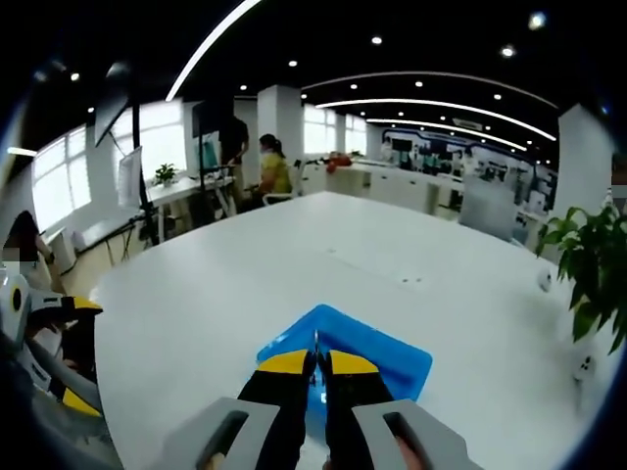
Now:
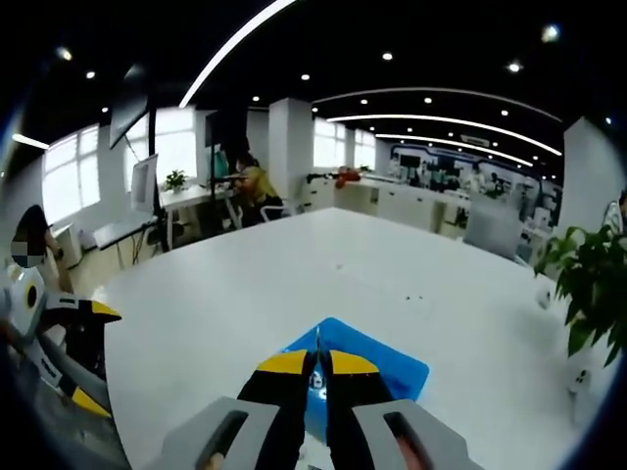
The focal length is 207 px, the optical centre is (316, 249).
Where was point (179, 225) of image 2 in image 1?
[171, 219]
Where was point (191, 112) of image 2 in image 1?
[178, 104]
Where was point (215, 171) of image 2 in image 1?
[203, 162]
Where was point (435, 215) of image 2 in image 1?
[429, 198]
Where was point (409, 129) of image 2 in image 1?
[401, 113]
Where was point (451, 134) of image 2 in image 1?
[443, 118]
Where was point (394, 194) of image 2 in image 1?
[386, 178]
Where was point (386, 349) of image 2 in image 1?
[384, 337]
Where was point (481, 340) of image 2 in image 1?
[483, 324]
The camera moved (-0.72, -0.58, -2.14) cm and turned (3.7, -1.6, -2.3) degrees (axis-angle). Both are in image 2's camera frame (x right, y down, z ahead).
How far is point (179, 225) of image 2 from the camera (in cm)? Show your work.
Same point in image 1: (171, 219)
Lens distortion: too large to triangulate
Estimated depth ≈ 185.8 cm
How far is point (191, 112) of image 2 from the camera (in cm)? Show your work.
Same point in image 1: (178, 104)
Lens distortion: too large to triangulate
Estimated depth ≈ 307.6 cm
